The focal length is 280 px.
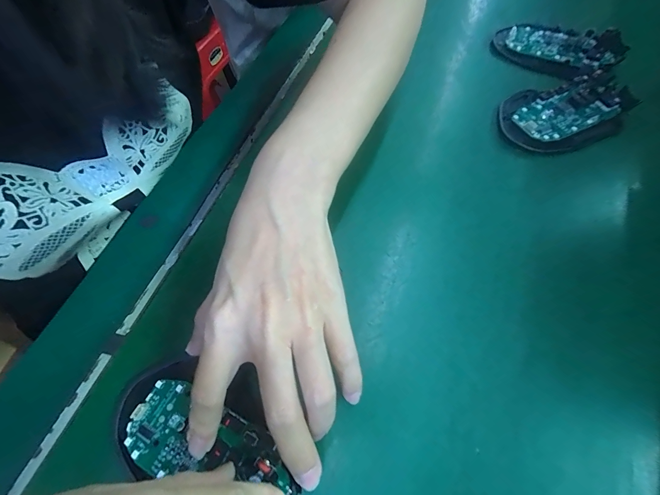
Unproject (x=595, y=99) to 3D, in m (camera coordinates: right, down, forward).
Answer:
(0.233, -0.130, 0.249)

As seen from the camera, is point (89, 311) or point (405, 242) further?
point (405, 242)

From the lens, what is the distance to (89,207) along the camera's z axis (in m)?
0.19

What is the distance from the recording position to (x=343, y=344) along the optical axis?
0.15m

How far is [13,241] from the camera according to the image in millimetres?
162

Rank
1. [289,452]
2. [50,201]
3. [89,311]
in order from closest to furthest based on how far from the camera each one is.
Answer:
[289,452]
[50,201]
[89,311]

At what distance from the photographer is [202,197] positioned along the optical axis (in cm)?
24.0

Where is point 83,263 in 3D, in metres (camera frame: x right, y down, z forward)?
(-0.197, 0.012, 0.227)

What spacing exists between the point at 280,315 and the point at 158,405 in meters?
0.11

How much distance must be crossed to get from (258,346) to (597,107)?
33.1 cm

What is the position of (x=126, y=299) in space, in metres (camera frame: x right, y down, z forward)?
(-0.166, 0.043, 0.231)

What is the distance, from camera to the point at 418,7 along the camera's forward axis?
21.1 centimetres

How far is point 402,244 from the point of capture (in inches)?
22.13

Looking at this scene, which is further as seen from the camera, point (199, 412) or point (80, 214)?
point (80, 214)

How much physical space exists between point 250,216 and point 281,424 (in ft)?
0.32

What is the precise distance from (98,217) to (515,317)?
1.855 ft

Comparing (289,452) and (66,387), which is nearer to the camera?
(289,452)

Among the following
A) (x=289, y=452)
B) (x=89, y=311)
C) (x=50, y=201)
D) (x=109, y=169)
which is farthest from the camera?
(x=89, y=311)

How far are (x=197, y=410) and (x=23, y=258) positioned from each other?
0.14 m

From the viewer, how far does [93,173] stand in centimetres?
19.0

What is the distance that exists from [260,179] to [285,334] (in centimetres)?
7.9

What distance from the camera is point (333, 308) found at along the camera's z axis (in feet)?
0.48

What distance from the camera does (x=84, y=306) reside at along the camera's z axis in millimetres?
220
